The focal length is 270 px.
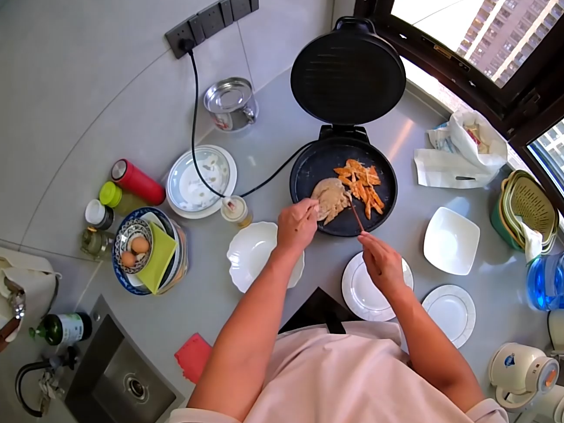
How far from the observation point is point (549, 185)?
18.10 inches

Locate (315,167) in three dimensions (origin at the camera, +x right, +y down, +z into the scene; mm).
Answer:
(89, -118, 708)

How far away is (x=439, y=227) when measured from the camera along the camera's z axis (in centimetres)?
60.7

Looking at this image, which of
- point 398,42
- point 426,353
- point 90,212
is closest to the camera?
point 426,353

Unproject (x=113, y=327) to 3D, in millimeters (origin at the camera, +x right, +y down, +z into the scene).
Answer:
(-592, 367, 710)

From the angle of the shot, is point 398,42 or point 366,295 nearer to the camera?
point 366,295

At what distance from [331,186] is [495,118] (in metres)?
0.579

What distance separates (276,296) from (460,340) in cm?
55.4

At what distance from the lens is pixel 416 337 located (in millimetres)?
413

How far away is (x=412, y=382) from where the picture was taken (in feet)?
1.009

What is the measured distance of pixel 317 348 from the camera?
0.410m

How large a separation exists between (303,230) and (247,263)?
19.2 centimetres

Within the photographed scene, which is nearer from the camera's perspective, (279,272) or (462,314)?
(279,272)

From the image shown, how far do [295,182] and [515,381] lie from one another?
0.835 m

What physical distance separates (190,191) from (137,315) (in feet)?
1.309

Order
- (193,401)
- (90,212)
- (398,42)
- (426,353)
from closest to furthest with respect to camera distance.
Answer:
(193,401), (426,353), (90,212), (398,42)

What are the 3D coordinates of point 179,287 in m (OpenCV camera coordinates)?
(-0.286, 0.201, 0.674)

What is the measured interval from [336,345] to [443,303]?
395mm

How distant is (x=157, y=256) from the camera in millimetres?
602

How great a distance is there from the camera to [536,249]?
448mm

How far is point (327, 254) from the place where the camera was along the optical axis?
0.652m

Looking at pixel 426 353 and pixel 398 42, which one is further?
pixel 398 42

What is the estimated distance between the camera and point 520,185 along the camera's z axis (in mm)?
581
